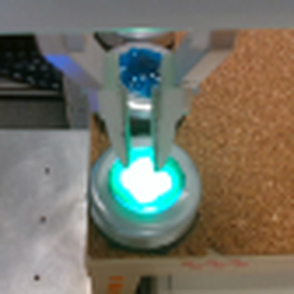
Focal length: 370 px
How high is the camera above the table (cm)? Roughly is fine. 23 cm
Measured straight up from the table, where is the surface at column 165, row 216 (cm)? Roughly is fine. 4 cm
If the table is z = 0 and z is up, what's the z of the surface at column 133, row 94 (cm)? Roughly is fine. 4 cm
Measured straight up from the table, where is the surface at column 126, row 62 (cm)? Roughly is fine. 5 cm
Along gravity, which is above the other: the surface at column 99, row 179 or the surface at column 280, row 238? The surface at column 99, row 179
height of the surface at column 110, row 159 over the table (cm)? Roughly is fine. 4 cm
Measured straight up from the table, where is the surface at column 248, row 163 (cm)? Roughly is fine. 0 cm
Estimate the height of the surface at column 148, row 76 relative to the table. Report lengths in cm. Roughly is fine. 4 cm
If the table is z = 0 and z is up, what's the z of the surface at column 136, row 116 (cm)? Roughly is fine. 3 cm
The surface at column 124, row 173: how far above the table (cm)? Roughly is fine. 4 cm
